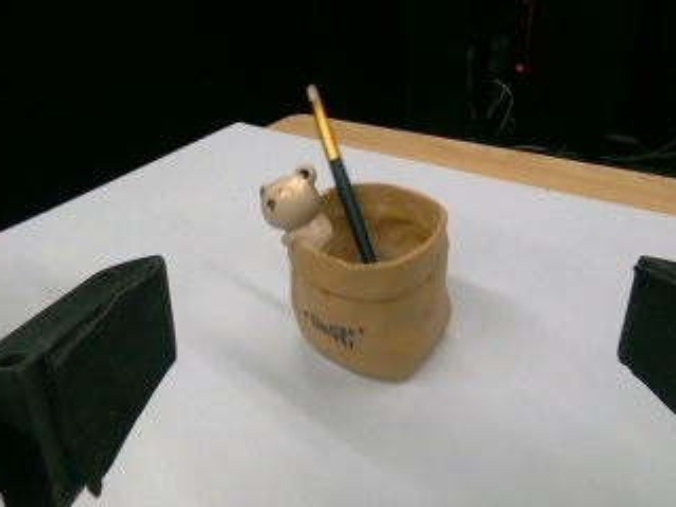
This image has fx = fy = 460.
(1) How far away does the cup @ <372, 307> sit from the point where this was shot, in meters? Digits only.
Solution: 0.202
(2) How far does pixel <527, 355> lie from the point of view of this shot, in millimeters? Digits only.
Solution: 232
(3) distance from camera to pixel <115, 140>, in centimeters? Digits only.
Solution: 89.4
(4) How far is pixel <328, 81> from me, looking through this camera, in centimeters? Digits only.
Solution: 138.6
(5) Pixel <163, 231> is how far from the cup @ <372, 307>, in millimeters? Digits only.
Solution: 258
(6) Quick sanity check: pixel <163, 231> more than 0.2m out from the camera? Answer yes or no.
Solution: Yes
